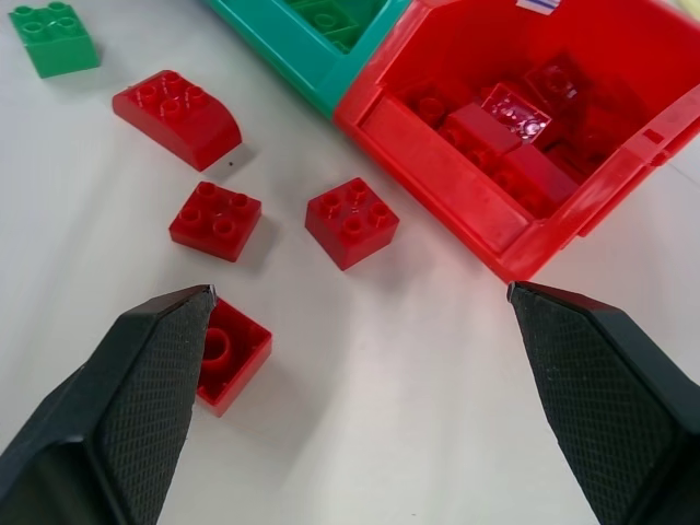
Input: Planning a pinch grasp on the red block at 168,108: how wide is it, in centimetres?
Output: 3.4 centimetres
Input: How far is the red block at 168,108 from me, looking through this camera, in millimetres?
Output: 211 millimetres
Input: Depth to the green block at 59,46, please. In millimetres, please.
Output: 219 millimetres
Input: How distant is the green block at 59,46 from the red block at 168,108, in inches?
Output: 2.7 inches
